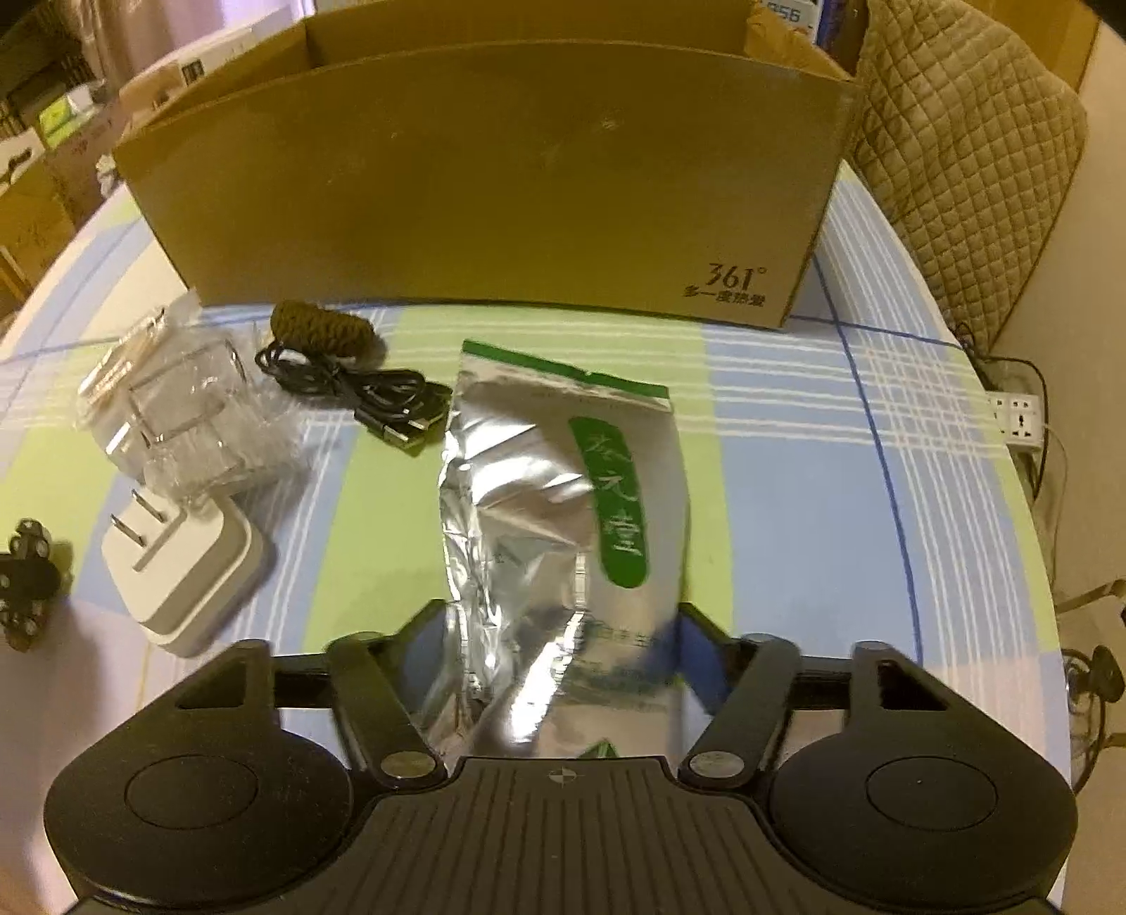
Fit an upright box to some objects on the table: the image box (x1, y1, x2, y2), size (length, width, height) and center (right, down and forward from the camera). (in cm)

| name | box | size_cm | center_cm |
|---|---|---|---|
| white power adapter | [102, 488, 264, 657] | [6.2, 5.9, 3.6] | [-14.4, 3.5, 15.9] |
| small black object | [255, 340, 451, 450] | [9.5, 2.5, 1.8] | [-9.1, -2.8, 20.7] |

